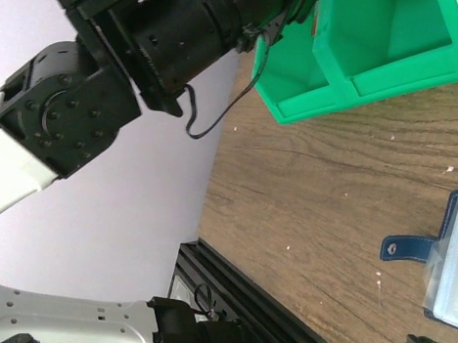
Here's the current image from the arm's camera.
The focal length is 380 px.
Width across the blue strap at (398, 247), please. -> 2.0 cm.
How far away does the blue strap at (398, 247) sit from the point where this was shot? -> 31.2 cm.
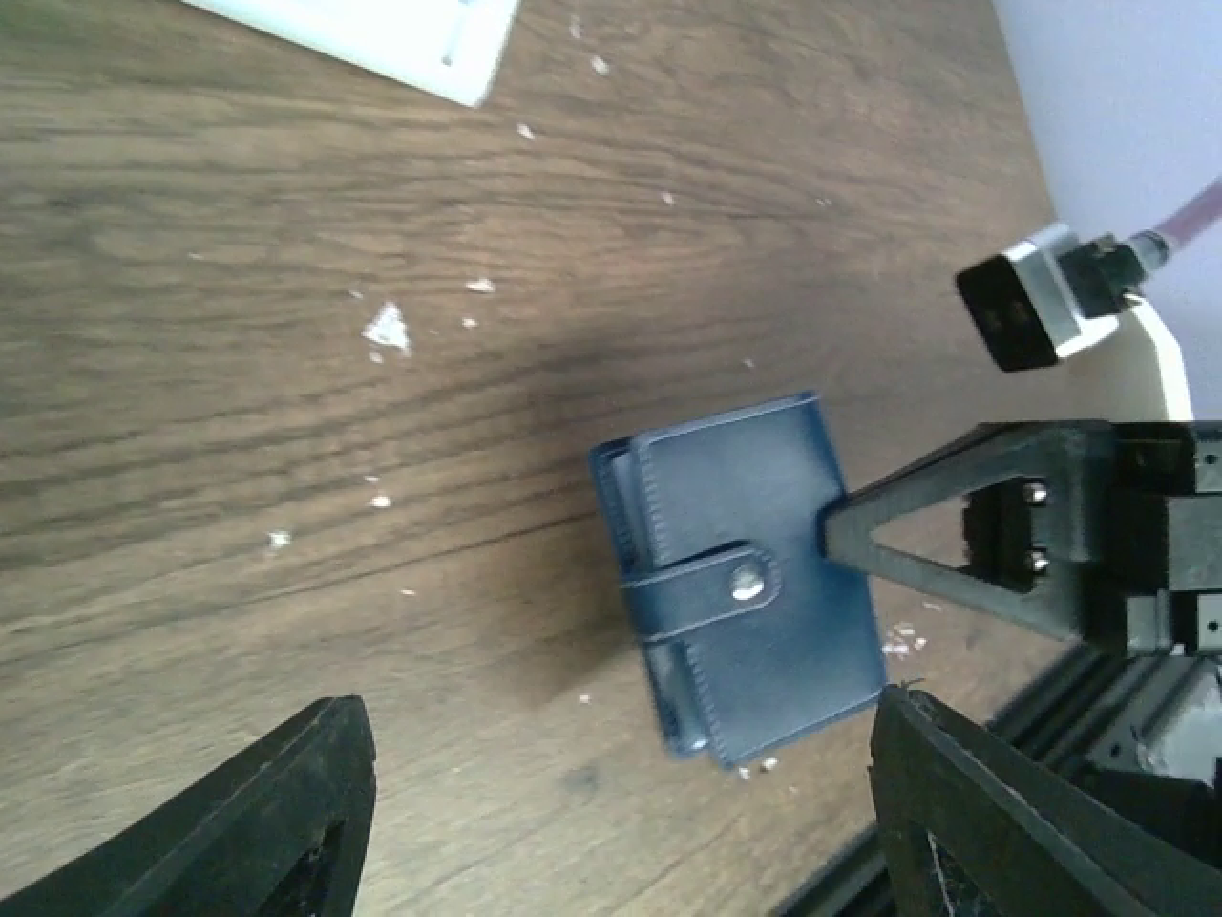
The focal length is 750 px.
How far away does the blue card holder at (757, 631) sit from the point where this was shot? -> 22.8 cm.
